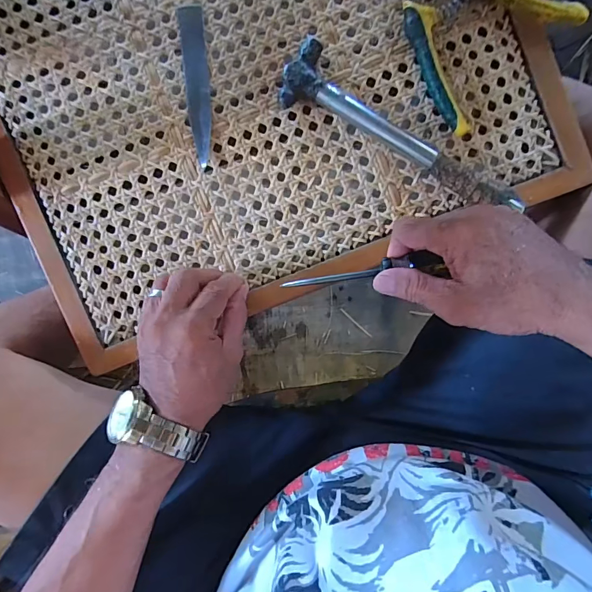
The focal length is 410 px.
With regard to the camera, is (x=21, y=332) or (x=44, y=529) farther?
(x=21, y=332)

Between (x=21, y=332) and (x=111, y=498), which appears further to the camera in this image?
(x=21, y=332)

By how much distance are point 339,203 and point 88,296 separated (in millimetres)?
254

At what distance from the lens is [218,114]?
0.37m

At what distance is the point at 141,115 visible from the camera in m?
0.37

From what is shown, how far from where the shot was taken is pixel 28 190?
38.0cm

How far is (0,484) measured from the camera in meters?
0.34

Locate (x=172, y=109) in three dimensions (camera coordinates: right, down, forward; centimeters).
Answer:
(-11.3, -17.0, 37.1)

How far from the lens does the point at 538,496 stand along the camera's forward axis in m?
0.31

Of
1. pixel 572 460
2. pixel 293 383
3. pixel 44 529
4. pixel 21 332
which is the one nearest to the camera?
pixel 44 529

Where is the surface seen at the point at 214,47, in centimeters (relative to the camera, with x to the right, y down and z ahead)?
(-7.4, -22.4, 36.4)

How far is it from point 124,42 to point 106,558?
42.0 cm

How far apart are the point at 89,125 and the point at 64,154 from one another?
0.117 ft

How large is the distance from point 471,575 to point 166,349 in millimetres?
232

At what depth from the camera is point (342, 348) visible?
2.775ft

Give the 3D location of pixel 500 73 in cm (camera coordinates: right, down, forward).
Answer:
(18.1, -19.8, 36.0)

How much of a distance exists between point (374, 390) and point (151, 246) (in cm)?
28.2

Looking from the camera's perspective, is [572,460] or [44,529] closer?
[44,529]

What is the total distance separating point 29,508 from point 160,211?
0.912 ft

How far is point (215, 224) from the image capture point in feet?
1.25

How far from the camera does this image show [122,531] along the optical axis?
0.29 metres

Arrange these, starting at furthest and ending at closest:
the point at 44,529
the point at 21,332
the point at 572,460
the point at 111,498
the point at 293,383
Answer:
1. the point at 293,383
2. the point at 21,332
3. the point at 572,460
4. the point at 44,529
5. the point at 111,498

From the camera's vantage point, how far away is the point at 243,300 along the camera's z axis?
0.37m
